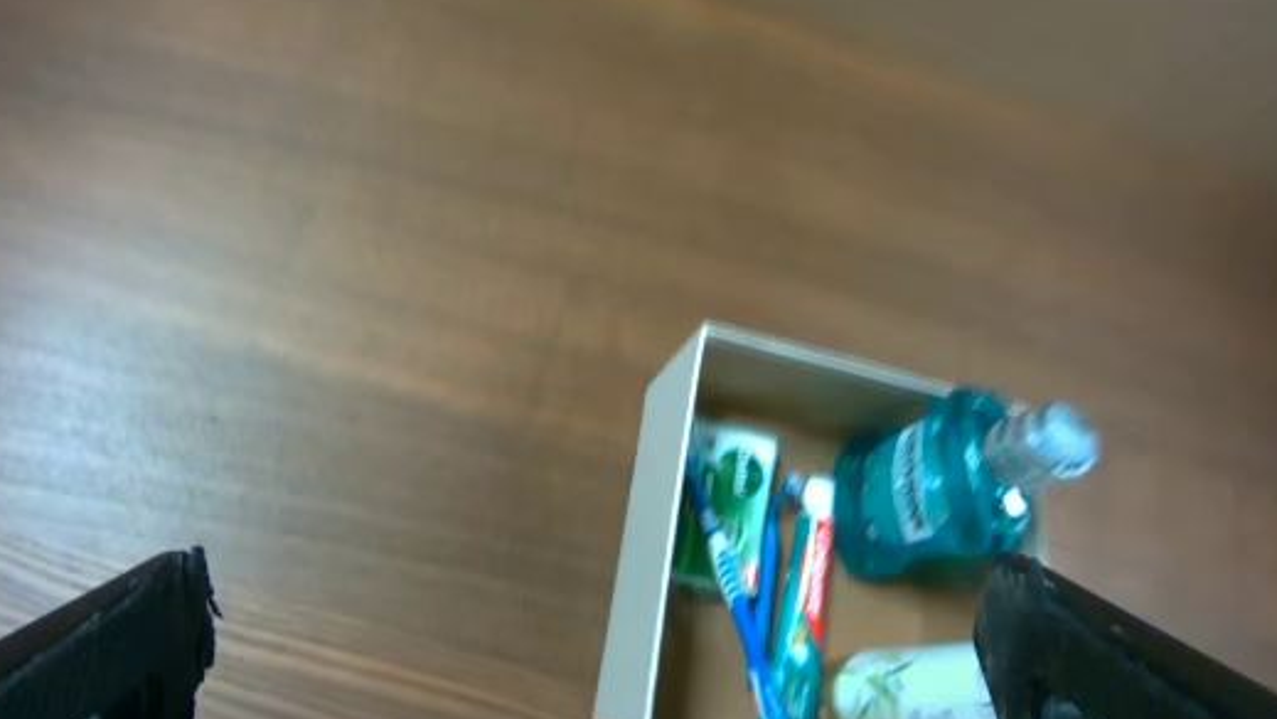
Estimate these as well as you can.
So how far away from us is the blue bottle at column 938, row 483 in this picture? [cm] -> about 38.4 centimeters
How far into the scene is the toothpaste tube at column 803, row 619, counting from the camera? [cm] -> about 43.2 centimeters
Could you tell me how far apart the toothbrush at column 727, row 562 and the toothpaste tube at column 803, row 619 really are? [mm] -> about 54 millimeters
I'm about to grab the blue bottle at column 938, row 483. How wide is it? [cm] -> about 8.0 centimeters
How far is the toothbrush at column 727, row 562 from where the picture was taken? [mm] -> about 426 millimeters
